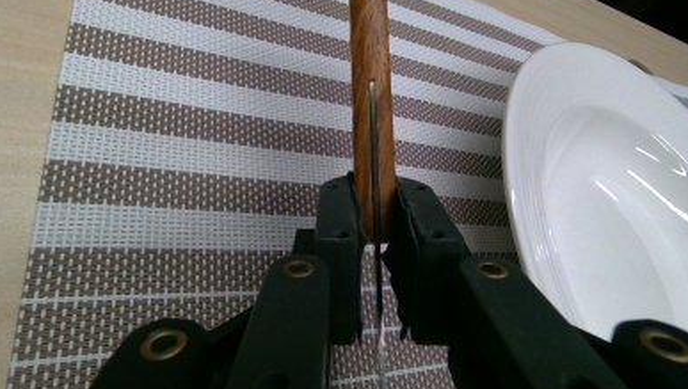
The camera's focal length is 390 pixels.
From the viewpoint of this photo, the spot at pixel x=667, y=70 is 33.9 cm away.
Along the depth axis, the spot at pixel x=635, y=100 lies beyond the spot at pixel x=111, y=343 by 10.8 cm.
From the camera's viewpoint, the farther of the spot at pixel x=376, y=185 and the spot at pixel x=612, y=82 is the spot at pixel x=612, y=82.
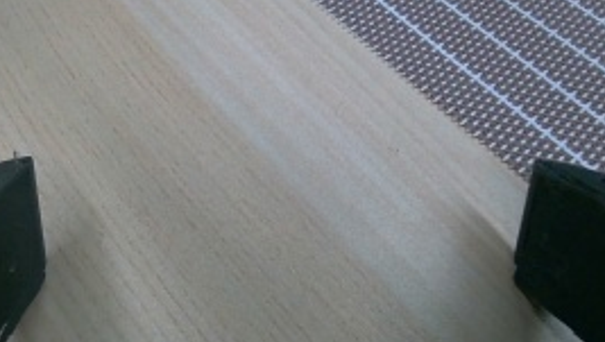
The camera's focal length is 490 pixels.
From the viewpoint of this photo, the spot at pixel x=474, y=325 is 9.9 cm away.
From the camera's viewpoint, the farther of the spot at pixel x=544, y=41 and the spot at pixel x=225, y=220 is the spot at pixel x=544, y=41.
